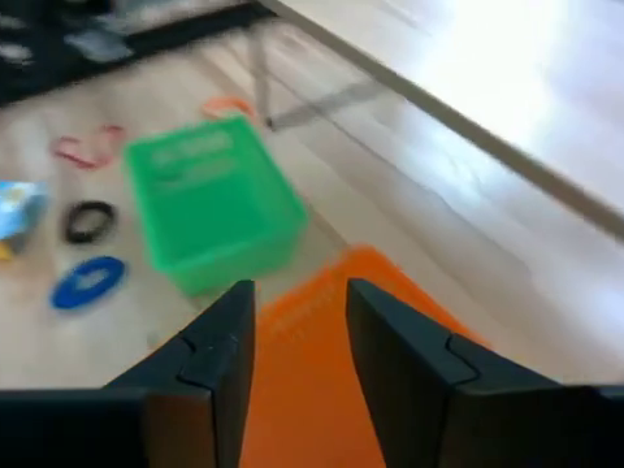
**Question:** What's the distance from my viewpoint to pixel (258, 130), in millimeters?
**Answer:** 463 mm

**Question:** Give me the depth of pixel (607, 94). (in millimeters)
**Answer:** 240 mm

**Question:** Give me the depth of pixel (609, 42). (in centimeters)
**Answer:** 27.7 cm

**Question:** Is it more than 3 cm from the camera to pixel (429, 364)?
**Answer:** Yep

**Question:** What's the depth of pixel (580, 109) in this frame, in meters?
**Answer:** 0.231 m

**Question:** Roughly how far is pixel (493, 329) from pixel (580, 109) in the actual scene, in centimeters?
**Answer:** 15.3 cm

